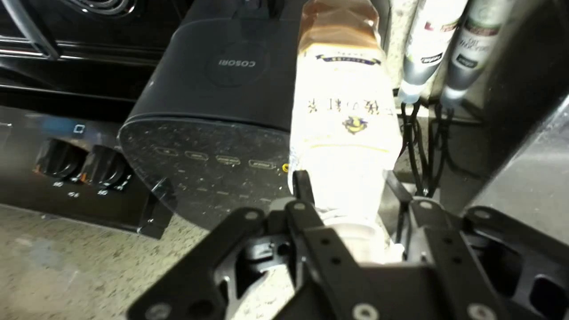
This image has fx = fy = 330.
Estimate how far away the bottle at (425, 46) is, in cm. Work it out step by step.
Actual span ≈ 5.1 cm
Endpoints: (407, 40), (444, 54)
Apparent span = √((444 − 407)² + (54 − 40)²) = 40 px
Distance from the camera = focal length × actual span / apparent span = 330 × 5.1 / 40 = 42.1 cm
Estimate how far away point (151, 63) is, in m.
0.535
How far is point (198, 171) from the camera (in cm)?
33.1
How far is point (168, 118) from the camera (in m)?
0.273
